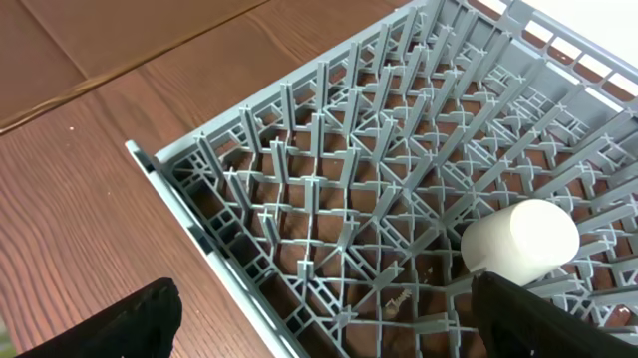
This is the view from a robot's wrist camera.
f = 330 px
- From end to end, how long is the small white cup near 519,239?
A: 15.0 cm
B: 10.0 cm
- B
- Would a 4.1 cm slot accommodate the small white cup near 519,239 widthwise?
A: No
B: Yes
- A
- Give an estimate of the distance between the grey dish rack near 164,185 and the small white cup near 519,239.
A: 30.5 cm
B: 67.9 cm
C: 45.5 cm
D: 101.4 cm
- A
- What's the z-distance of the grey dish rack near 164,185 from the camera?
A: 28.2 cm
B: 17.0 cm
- A
